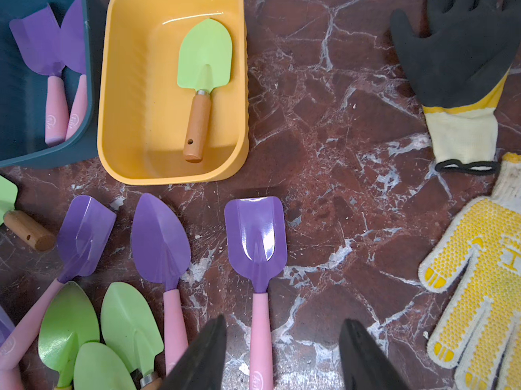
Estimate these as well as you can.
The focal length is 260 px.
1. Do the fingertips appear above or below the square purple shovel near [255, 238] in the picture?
In the picture, the fingertips are below the square purple shovel near [255, 238].
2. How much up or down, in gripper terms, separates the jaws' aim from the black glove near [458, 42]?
Seen from the wrist camera, the black glove near [458, 42] sits off the gripper axis vertically, at 0.093 m up.
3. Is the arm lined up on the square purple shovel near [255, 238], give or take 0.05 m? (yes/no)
no
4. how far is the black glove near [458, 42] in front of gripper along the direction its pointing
Projected onto the approach axis, the distance from the fingertips to the black glove near [458, 42] comes to 0.260 m.
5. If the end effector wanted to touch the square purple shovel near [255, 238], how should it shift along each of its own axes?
In the end effector's own frame, reaching the square purple shovel near [255, 238] takes a move of 0.032 m left, 0.097 m down and 0.176 m forward.
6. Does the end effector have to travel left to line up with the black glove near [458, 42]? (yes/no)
no
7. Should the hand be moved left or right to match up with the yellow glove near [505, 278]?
With respect to the fingers, the yellow glove near [505, 278] is located on the right.
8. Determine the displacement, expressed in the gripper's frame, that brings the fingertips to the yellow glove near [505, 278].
The TCP reaches the yellow glove near [505, 278] after a tool-frame translation of 0.231 m right, 0.112 m down and 0.136 m forward.
